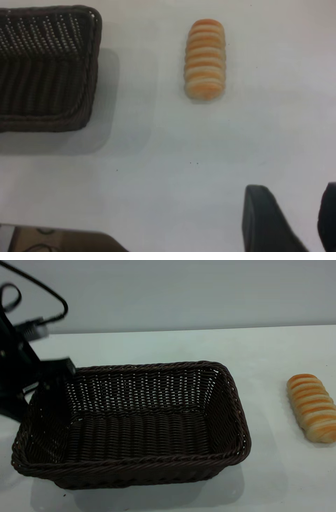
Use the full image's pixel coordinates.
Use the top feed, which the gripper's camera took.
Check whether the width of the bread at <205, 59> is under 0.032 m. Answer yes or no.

no

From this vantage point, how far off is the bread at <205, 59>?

47.1 cm

